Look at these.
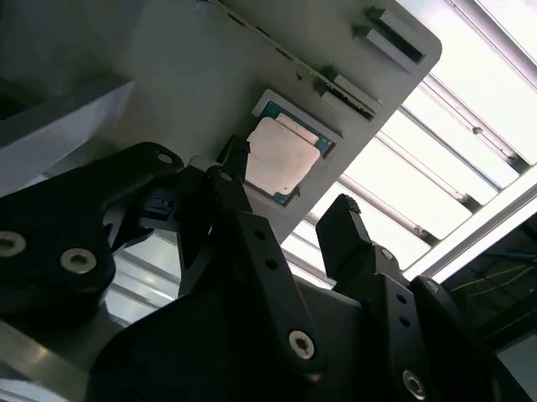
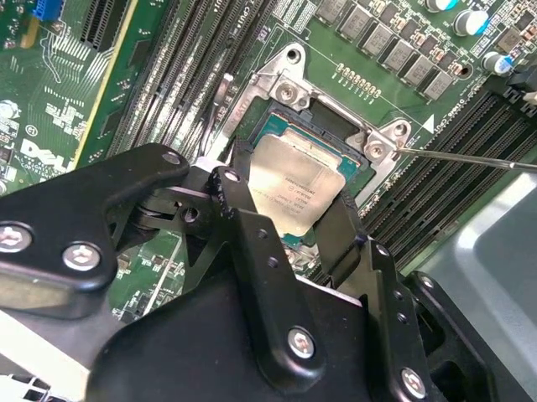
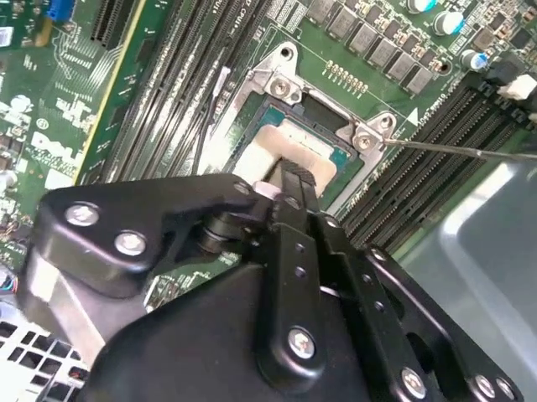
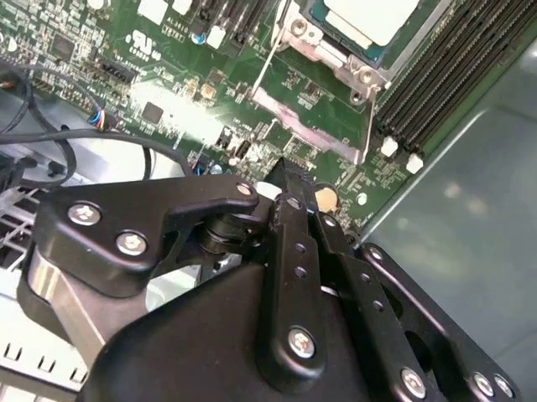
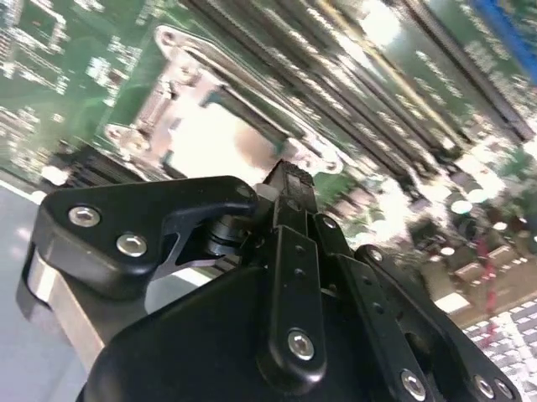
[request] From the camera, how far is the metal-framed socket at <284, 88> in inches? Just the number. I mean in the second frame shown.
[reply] 5.3
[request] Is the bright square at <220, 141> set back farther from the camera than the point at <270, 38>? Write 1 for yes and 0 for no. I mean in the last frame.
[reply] 1
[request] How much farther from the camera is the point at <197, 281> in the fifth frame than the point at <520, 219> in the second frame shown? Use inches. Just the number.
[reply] 3.2
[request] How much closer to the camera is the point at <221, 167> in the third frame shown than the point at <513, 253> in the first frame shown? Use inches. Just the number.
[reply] 40.8
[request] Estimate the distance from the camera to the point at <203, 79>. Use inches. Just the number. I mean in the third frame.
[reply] 5.8
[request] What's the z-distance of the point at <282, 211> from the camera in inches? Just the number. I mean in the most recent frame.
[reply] 4.7
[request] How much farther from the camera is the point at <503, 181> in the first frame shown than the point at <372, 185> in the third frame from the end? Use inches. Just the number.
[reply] 2.4
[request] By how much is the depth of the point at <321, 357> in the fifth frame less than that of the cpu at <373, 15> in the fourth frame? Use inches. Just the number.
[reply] 4.2
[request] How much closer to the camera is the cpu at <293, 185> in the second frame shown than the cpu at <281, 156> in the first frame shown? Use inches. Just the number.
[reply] 2.1
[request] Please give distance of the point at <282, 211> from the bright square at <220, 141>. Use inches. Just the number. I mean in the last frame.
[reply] 2.2
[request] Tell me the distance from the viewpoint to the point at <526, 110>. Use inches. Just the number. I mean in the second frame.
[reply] 5.0
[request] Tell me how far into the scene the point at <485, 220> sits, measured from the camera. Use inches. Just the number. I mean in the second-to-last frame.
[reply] 8.2
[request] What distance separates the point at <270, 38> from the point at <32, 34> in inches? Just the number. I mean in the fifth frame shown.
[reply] 4.0
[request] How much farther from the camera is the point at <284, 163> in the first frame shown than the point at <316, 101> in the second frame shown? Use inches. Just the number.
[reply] 2.6
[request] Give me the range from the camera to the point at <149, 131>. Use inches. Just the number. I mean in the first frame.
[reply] 8.3
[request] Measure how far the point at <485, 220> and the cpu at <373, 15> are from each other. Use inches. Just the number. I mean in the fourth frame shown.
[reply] 5.6
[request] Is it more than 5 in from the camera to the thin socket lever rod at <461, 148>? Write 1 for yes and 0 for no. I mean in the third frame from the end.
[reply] 1
